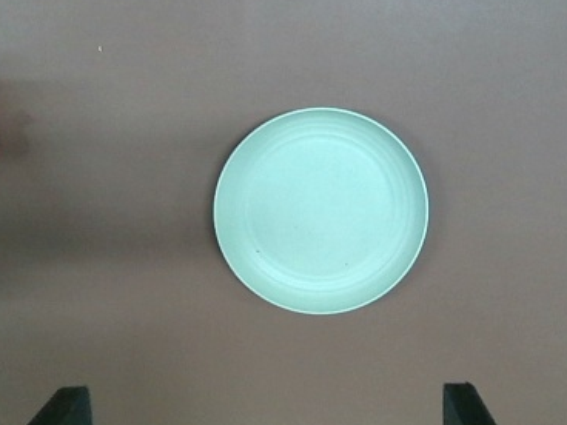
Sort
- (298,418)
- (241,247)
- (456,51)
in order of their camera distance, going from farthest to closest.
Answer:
(298,418), (241,247), (456,51)

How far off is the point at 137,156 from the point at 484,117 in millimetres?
368

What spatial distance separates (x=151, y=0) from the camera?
0.59m

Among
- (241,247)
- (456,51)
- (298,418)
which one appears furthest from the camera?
(298,418)

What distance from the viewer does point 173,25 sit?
60.0cm

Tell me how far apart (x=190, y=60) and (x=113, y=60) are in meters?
0.08

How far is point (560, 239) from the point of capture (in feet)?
2.12

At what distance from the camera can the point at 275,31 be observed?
597 millimetres

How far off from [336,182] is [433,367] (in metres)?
0.25

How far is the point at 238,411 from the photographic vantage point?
0.72 metres

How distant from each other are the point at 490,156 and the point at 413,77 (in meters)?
0.12

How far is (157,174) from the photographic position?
64.3cm

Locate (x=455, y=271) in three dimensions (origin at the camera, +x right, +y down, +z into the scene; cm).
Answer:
(19.1, 6.6, 66.0)

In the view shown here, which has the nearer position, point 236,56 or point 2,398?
point 236,56

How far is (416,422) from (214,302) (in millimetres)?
280

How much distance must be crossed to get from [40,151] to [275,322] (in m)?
0.32

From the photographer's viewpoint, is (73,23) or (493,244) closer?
(73,23)

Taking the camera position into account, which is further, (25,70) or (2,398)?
(2,398)

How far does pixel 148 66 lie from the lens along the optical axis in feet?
2.01

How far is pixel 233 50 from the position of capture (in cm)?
60.4

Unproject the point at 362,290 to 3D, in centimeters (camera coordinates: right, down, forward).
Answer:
(8.7, 8.4, 65.1)

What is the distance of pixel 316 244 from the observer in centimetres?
64.8

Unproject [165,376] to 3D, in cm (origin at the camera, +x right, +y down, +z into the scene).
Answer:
(-13.6, 19.0, 71.0)
